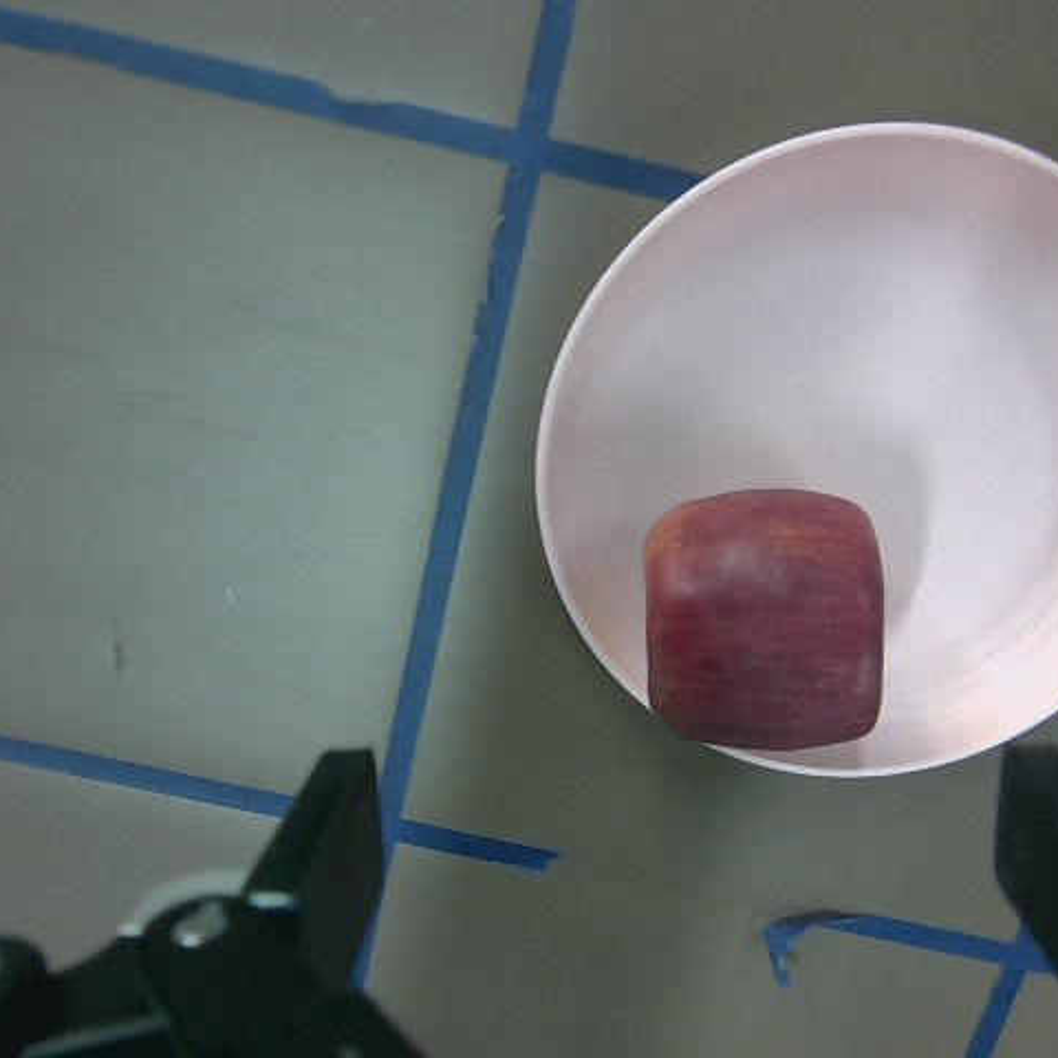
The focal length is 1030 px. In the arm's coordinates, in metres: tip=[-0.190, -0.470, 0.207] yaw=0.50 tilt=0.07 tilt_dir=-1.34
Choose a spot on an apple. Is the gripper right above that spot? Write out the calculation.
Apple: at (761, 574)
Where the gripper would land: (671, 539)
Offset right in the picture: about 0.023 m
Offset up in the picture: about -0.004 m
Picture right, in the arm's axes = (cos(yaw), sin(yaw)) = (cos(0.50), sin(0.50)) = (0.878, 0.479)
Picture up, in the arm's axes = (-sin(yaw), cos(yaw)) = (-0.479, 0.878)
Move = offset right * picture right + offset up * picture up = 0.023 * (0.878, 0.479) + (-0.004) * (-0.479, 0.878) = (0.022, 0.008) m
Target = tip + move = (-0.190, -0.470) + (0.022, 0.008) = (-0.168, -0.462) m
Distance to move = sqrt(0.022^2 + 0.008^2) = 0.023 m
Lined up (within 0.02 m)? 0.023 >= 0.02, so no
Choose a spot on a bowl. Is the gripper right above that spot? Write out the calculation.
Bowl: at (898, 318)
Where the gripper would land: (671, 539)
Offset right in the picture: about 0.070 m
Offset up in the picture: about 0.054 m
Picture right, in the arm's axes = (cos(yaw), sin(yaw)) = (cos(0.50), sin(0.50)) = (0.878, 0.479)
Picture up, in the arm's axes = (-sin(yaw), cos(yaw)) = (-0.479, 0.878)
Move = offset right * picture right + offset up * picture up = 0.070 * (0.878, 0.479) + 0.054 * (-0.479, 0.878) = (0.036, 0.081) m
Target = tip + move = (-0.190, -0.470) + (0.036, 0.081) = (-0.154, -0.389) m
Distance to move = sqrt(0.036^2 + 0.081^2) = 0.089 m
Lined up (within 0.02 m)? 0.089 >= 0.02, so no
